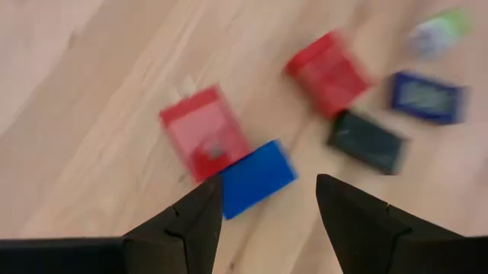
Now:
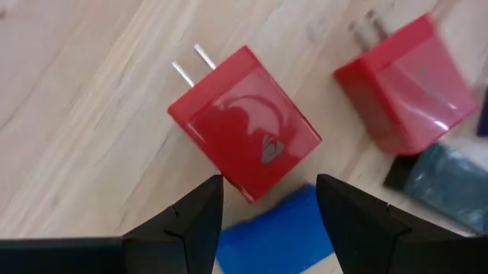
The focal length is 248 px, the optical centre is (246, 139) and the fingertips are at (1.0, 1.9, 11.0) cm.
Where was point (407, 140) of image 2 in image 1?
[328, 105]
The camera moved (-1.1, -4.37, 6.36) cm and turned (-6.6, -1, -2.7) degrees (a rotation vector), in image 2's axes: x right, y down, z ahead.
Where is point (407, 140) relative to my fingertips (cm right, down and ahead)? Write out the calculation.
In image 1: (328, 105)
Lens distortion: small
With the camera's turn undone = (328, 105) rotated by (6.6, 1, 2.7) degrees = (337, 79)
Shift in x = 337 - 407 = -70 px
Pixels from centre = 337 - 246 = 91 px
Depth = (focal length * move right - pixels from centre * move ahead) / shift = (248 * (-1.1) - 91 * 6.36) / (-70) = (-272.8 - 578.76) / (-70) = -851.56 / (-70) = 12.2 cm
Right of the camera = (x - centre x) * depth / focal length = (407 - 246) * 12.2 / 248 = 7.9 cm
Down from the camera = (y - centre y) * depth / focal length = (140 - 139) * 12.2 / 248 = 0.0 cm
From the fingertips = (right, down, depth) - fingertips = (7.9, 0.0, 12.2) - (1.0, 1.9, 11.0) = (6.9, -1.9, 1.2) cm
Between the fingers? no
